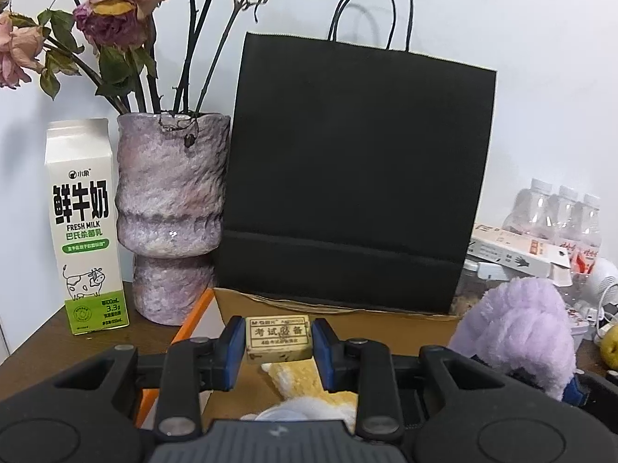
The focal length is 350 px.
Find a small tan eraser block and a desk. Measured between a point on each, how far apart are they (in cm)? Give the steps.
Small tan eraser block: pixel (279, 339), depth ≈ 13.7 cm
Desk: pixel (49, 349), depth ≈ 30.8 cm
Difference across the image ≈ 26.5 cm
Depth difference = 30.8 − 13.7 = 17.1 cm
Distance = √(difference across the image² + depth difference²) = √(26.5² + 17.1²) = 31.5 cm
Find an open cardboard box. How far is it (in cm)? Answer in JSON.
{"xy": [328, 309], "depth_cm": 33.6}
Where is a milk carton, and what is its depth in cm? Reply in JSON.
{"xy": [85, 228], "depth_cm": 31.3}
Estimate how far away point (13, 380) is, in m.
0.250
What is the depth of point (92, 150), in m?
0.302
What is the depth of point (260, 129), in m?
0.316
